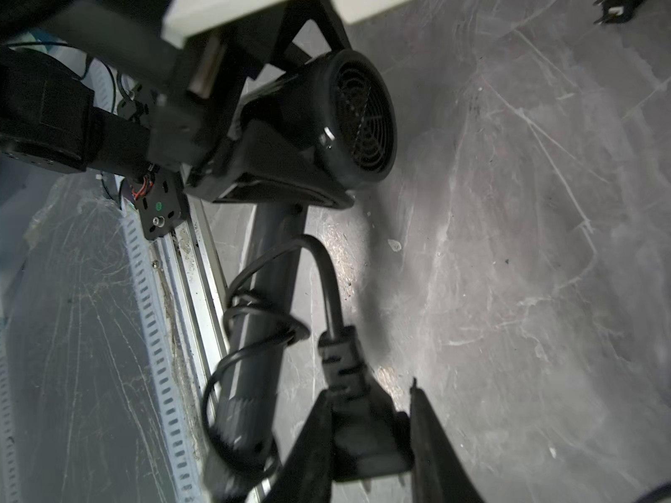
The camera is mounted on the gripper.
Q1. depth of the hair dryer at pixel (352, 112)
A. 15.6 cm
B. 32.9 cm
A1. A.

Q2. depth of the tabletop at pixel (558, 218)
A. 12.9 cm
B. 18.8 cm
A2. B.

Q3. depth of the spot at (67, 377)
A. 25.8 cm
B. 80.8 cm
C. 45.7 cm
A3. C.

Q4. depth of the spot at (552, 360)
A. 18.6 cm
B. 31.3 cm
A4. A.

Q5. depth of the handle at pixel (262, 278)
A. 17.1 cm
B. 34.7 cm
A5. A.

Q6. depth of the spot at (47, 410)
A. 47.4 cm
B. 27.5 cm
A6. A.

